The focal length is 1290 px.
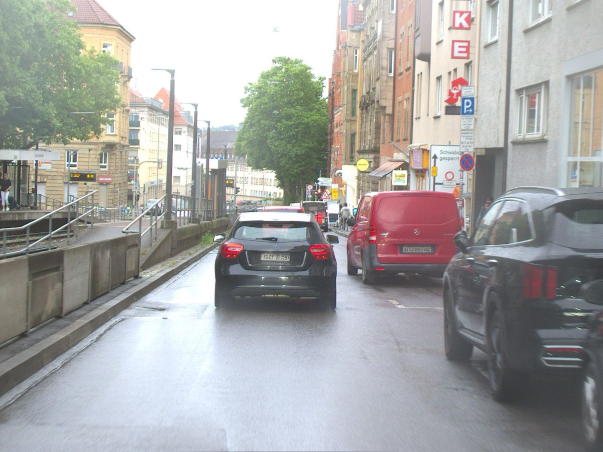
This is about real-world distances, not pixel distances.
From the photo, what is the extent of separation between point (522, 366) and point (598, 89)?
749 inches

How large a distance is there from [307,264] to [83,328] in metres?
4.11

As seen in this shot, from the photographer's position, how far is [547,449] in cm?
875

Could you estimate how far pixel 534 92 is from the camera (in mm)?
34014

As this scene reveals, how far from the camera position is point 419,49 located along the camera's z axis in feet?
208

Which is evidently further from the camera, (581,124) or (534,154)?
(534,154)

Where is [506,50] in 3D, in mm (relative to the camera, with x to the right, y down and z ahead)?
(5721, -4865, 36099)

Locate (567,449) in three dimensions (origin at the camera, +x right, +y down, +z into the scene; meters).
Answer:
(1.82, 1.52, 8.87)

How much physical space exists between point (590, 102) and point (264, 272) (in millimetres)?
12514

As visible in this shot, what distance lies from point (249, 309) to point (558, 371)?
9149 mm

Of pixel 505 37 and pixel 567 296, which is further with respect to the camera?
pixel 505 37

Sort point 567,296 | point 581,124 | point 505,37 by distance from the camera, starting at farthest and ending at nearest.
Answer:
1. point 505,37
2. point 581,124
3. point 567,296

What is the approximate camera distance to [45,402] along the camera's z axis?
10.3 m

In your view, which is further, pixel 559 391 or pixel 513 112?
pixel 513 112

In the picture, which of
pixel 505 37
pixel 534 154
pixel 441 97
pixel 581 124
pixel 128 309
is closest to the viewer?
pixel 128 309

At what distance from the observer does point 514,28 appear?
3510cm

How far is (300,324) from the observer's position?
55.4ft

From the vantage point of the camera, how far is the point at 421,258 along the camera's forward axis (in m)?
24.5

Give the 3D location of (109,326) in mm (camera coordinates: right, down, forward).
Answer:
(-2311, 1209, 15524)

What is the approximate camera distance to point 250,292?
17826mm

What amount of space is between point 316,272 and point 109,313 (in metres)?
3.10

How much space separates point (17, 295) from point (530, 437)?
5035mm

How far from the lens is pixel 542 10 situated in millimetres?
33133
